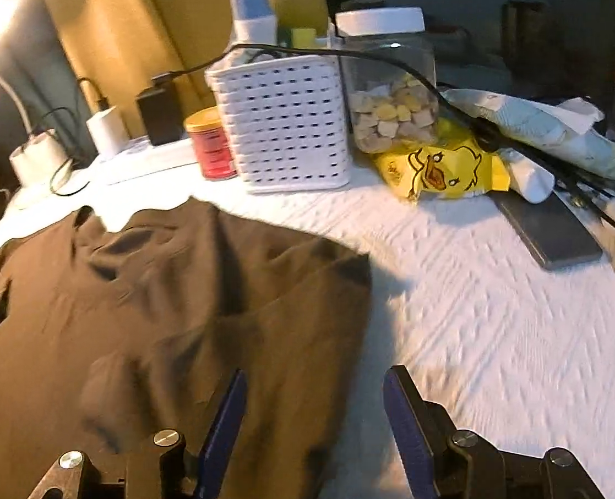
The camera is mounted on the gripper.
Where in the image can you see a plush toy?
There isn't a plush toy in this view.
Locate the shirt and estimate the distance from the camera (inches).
<126, 343>, 7.4 inches
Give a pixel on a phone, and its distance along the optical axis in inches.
<550, 233>, 7.8 inches
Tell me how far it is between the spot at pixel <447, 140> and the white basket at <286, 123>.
4.9 inches.
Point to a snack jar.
<390, 90>
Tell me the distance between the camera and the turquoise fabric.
I can't find the turquoise fabric in this picture.
